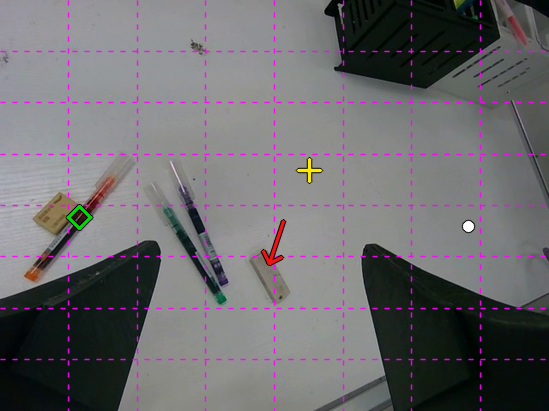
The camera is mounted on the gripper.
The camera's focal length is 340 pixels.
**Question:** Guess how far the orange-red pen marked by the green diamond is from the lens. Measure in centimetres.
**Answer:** approximately 30.4 centimetres

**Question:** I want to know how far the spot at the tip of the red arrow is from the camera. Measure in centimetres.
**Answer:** approximately 36.3 centimetres

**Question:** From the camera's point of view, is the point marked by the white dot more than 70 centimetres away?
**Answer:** no

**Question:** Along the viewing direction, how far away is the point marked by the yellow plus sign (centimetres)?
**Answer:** approximately 42.5 centimetres

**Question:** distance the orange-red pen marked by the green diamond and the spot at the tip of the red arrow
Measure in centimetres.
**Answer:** approximately 19.0 centimetres

